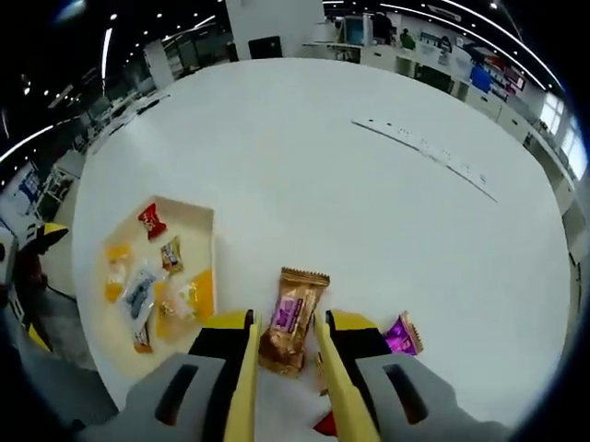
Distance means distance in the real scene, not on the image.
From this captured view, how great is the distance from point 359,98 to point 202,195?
15.53 inches

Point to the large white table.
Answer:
(369, 203)

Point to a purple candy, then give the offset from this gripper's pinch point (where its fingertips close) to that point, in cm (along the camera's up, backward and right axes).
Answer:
(403, 336), offset (-3.1, 1.5, 7.4)

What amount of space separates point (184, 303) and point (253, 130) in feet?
0.962

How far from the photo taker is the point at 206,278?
0.149 meters

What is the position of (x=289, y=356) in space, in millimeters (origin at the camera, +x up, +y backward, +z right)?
(-92, -112, -1)

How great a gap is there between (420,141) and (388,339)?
30.9 cm

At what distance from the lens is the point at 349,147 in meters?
0.258

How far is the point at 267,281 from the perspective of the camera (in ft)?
0.548

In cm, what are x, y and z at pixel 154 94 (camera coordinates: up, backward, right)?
(99.0, -94.7, -104.4)

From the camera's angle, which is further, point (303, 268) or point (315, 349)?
point (303, 268)

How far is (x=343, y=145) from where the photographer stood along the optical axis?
26.2cm

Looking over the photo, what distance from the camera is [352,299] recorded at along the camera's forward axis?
0.491 feet

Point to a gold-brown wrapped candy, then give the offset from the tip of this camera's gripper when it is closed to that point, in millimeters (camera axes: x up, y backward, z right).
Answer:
[293, 299], offset (-1, -9, -10)

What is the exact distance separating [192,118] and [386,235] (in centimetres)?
51.2

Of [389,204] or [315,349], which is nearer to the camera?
[315,349]

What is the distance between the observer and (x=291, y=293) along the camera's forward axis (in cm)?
14.0

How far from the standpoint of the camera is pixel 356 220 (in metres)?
0.191

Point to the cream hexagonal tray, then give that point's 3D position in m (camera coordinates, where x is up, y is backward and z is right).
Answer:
[205,241], at (-0.018, -0.186, -0.089)

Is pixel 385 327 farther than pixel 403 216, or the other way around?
pixel 403 216

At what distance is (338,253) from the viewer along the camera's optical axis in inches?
6.86
